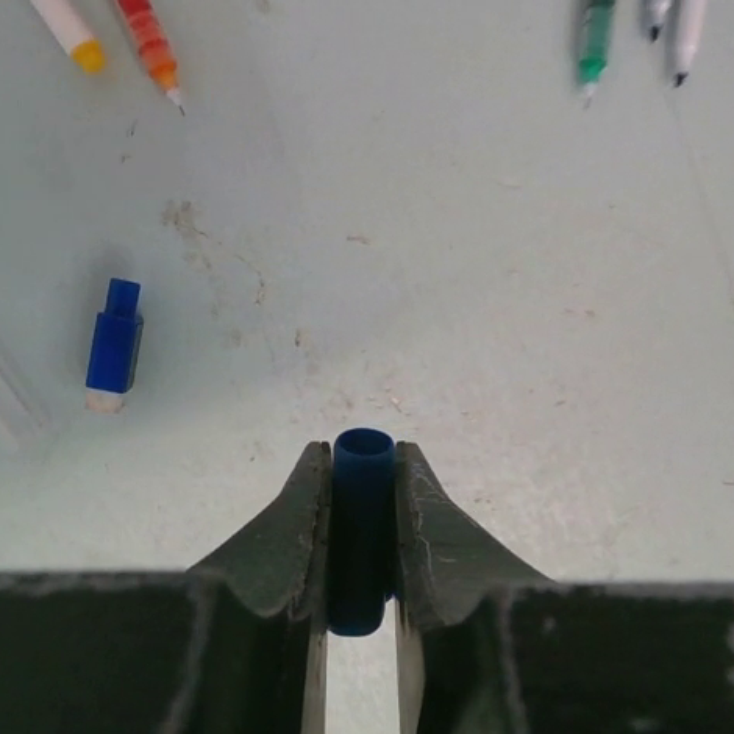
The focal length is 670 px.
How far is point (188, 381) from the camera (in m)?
0.215
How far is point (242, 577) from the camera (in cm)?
7.8
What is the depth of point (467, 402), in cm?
23.0
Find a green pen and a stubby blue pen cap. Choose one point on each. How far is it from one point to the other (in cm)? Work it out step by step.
Green pen: at (586, 58), depth ~ 21.7 cm
Stubby blue pen cap: at (113, 355), depth ~ 19.8 cm
Offset across the image ~ 17.5 cm
Depth offset = 21.7 - 19.8 = 1.9 cm
Straight-line distance = sqrt(offset across the image**2 + depth offset**2) = sqrt(17.5**2 + 1.9**2) = 17.6 cm
